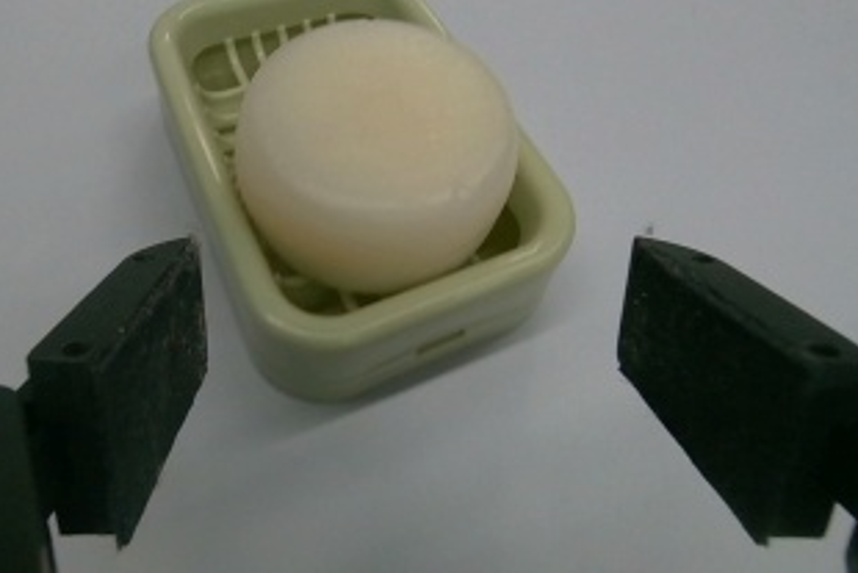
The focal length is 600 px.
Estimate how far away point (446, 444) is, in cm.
14.6
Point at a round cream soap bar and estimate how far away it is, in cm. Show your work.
Location: (380, 150)
Endpoints: (236, 157), (516, 157)
Apparent span = 516 - 236 = 280 px
True span ≈ 6.5 cm
Distance from the camera = focal length × true span / apparent span = 600 × 6.5 / 280 = 13.9 cm
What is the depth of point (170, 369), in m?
0.081
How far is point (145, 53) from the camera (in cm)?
21.2
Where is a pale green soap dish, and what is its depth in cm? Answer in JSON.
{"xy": [535, 264], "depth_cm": 13.9}
